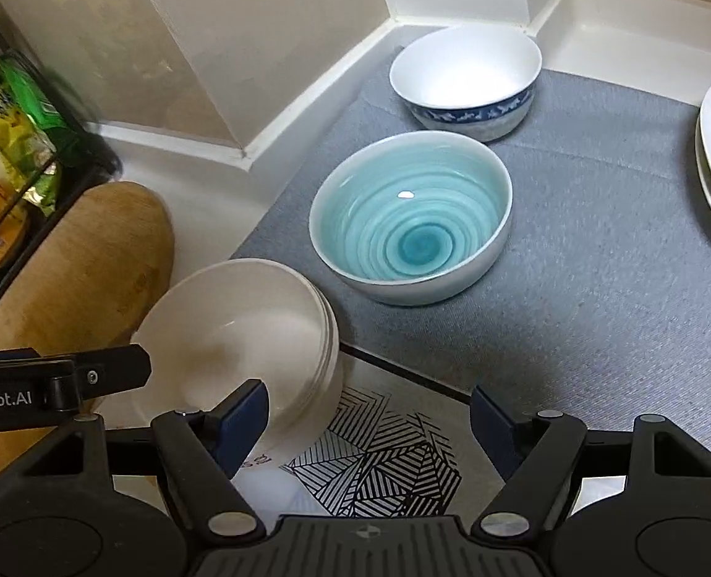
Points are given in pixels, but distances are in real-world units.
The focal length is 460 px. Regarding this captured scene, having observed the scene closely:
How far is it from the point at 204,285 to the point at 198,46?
165 millimetres

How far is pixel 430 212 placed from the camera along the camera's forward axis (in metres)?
0.307

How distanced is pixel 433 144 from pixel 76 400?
253 mm

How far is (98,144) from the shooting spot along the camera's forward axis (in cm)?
50.3

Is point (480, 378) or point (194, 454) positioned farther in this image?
point (480, 378)

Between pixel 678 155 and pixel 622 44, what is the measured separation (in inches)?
7.28

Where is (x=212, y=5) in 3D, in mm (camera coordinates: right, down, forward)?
(-101, -196, 267)

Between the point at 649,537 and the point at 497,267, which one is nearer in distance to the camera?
the point at 649,537

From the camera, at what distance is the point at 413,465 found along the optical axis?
0.228 m

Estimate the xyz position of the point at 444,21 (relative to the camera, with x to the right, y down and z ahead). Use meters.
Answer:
(0.082, -0.253, 0.381)

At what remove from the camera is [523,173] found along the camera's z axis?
31.2 cm

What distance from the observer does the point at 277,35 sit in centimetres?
32.1

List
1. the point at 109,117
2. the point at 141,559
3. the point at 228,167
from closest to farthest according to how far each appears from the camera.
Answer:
the point at 141,559
the point at 228,167
the point at 109,117

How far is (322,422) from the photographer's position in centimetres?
24.3

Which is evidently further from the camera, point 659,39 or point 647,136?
point 659,39

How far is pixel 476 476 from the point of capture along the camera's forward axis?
213 mm

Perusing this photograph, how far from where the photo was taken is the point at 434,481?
0.219 meters

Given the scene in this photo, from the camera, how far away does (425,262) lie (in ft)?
0.957

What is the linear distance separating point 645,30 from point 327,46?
33.7cm

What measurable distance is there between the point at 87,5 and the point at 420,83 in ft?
0.928

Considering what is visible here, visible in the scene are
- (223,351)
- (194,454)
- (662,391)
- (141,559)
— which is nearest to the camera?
(141,559)

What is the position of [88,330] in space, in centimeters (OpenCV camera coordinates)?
(-22.8, 3.6, 34.8)

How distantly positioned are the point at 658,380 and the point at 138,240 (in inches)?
16.42
